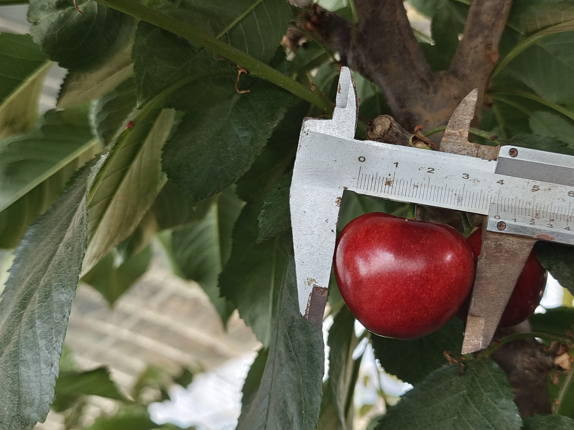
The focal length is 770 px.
Q1. What's the 3D distance the caliper fixed jaw near 319,202 to the red cherry near 403,273? Measure in m.
A1. 0.030 meters

Q2. Tell which is farther away: the spot at pixel 26,84 or the red cherry near 403,273.
A2. the spot at pixel 26,84

Q3. Given 0.1 meters, is the caliper fixed jaw near 319,202 nearer the camera than that?
A3. no

Q4. Give me the depth of the spot at pixel 476,197. Measure in m.
A4. 0.211 meters

Q5. Which is further into the scene, the spot at pixel 548,92 or the spot at pixel 489,189?
A5. the spot at pixel 548,92

